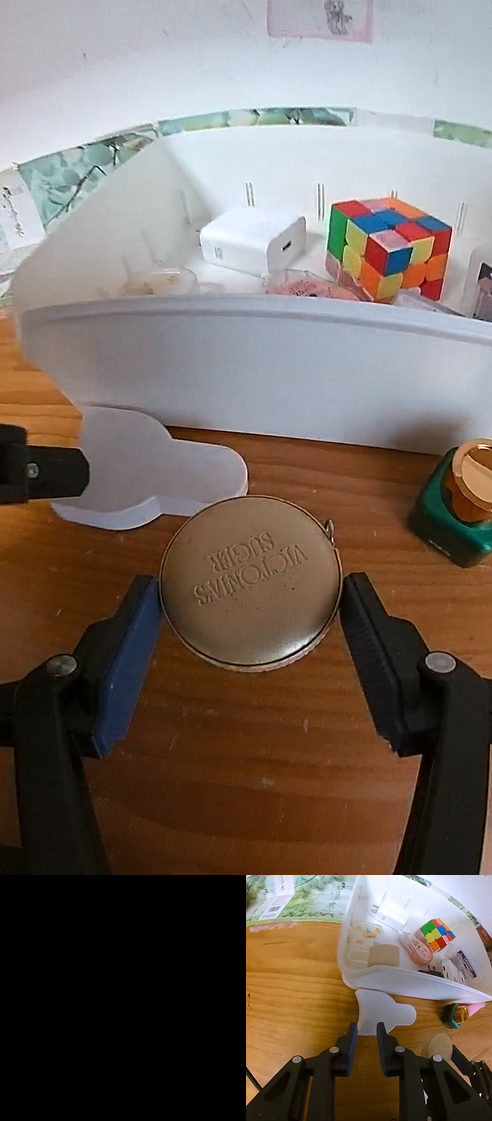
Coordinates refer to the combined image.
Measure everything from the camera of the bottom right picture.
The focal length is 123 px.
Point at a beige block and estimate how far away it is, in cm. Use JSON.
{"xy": [384, 955], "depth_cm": 12.3}
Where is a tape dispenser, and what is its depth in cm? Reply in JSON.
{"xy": [418, 950], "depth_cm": 19.1}
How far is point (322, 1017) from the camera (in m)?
0.148
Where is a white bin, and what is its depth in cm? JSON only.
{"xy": [406, 983], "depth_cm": 11.5}
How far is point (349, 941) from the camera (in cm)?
15.2
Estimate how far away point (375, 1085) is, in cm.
14.0
